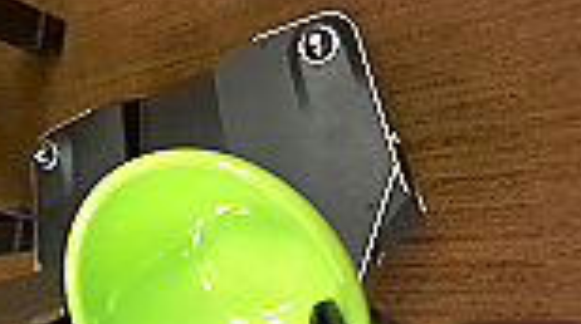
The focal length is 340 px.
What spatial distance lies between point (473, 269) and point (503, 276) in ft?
0.168

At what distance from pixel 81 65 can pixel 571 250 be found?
49.53 inches

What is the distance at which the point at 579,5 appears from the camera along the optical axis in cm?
60.2

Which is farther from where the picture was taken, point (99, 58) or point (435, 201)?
point (99, 58)

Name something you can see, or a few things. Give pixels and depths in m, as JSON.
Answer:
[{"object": "yellow-green bowl", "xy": [205, 254], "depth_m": 0.148}]

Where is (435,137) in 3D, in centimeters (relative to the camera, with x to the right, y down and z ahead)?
(28.3, -4.8, 66.1)

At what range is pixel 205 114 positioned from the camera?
56.7 cm

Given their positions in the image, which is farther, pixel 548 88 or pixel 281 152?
pixel 548 88

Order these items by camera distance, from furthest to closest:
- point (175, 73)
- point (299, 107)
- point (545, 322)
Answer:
1. point (175, 73)
2. point (545, 322)
3. point (299, 107)

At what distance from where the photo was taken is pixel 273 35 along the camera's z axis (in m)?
0.496

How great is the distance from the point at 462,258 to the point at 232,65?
544mm

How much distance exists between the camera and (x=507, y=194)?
24.62 inches

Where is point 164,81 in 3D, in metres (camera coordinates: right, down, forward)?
(-0.327, -0.211, 0.889)

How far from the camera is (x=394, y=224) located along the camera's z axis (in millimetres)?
424

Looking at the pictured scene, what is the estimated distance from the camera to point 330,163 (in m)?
0.451

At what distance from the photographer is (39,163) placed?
649 millimetres

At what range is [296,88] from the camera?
483 mm

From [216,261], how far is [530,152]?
2.168 feet
